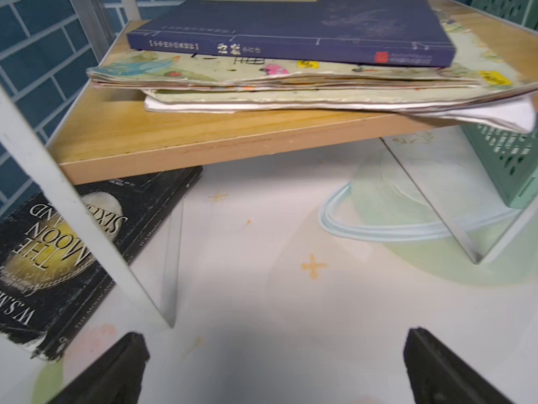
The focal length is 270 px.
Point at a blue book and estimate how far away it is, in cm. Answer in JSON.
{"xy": [301, 20], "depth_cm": 17.2}
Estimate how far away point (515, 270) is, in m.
0.248
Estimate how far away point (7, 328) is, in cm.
21.3
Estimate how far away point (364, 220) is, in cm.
29.2
